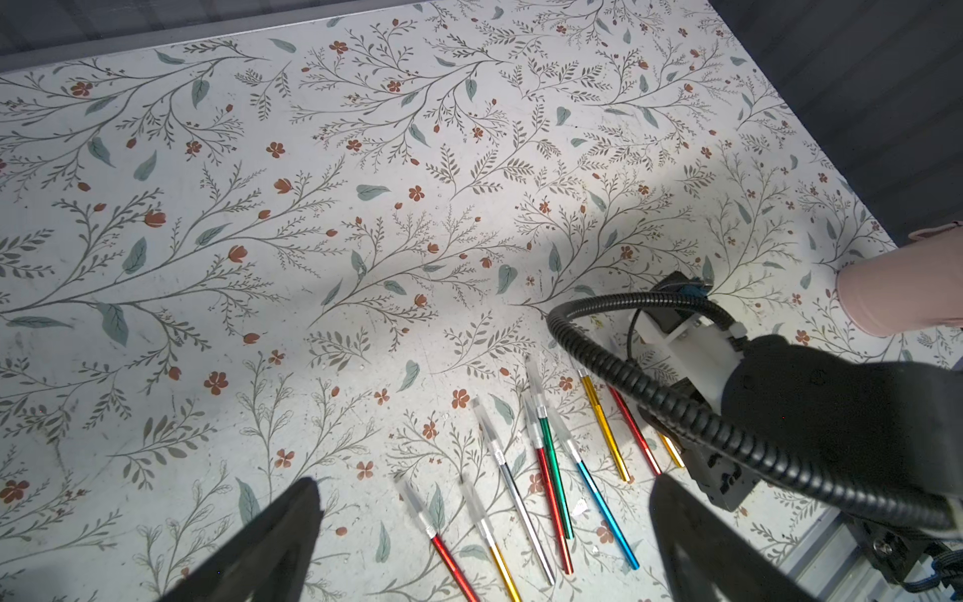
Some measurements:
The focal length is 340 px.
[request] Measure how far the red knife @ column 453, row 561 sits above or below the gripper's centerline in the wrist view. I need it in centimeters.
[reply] 20 cm down
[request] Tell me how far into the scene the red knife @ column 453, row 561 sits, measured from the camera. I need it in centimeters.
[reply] 26 cm
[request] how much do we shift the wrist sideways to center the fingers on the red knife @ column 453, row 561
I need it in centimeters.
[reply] 2 cm left
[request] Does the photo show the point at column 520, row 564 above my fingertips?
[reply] no
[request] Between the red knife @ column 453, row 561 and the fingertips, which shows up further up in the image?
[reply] the fingertips
